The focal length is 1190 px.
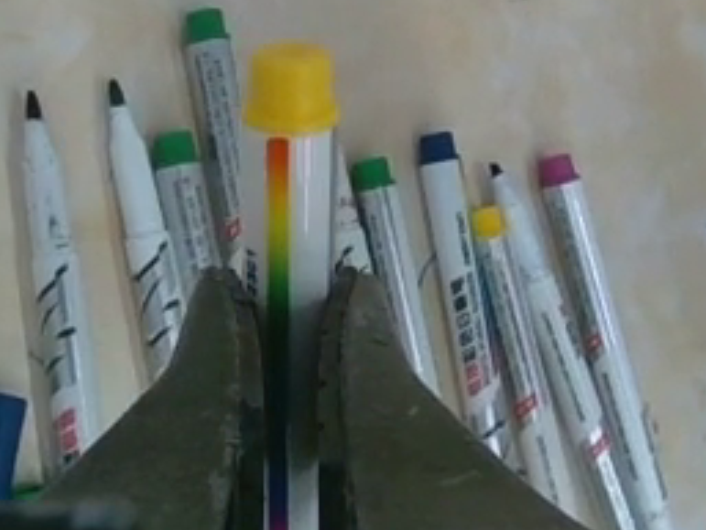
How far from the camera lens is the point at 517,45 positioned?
330 mm

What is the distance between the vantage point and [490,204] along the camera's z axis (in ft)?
1.047

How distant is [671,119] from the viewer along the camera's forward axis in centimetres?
36.2

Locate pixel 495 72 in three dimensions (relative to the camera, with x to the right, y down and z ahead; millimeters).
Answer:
(39, -53, 325)

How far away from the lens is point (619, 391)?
0.331m

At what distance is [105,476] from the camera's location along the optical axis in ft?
0.282

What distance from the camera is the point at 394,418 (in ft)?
0.318

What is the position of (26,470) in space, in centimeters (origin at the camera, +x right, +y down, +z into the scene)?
(-6.8, 4.2, 24.9)

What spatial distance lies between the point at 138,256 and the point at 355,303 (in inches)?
5.60

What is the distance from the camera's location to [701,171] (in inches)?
14.44

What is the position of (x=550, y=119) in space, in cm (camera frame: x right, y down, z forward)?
(5.5, -4.2, 33.5)

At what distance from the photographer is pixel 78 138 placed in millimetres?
261

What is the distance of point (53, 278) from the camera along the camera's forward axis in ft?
0.814

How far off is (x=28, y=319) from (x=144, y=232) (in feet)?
0.102
